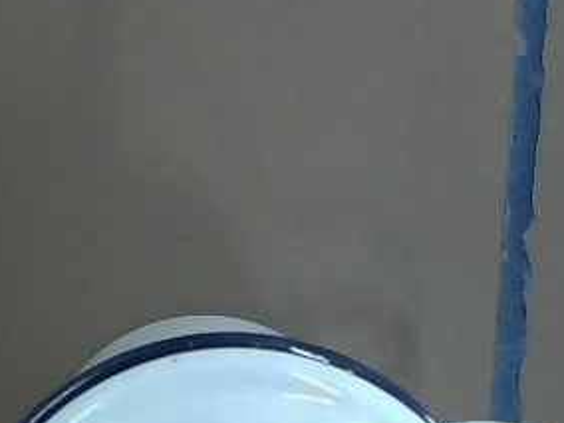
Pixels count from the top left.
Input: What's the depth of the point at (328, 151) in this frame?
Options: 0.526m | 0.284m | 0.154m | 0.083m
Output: 0.284m
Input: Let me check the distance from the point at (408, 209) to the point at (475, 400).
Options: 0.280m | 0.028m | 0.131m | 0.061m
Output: 0.061m
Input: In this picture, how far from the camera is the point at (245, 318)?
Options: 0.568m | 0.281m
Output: 0.281m
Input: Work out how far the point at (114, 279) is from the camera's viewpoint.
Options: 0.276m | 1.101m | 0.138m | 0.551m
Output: 0.276m
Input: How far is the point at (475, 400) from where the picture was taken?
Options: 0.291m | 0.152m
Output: 0.291m
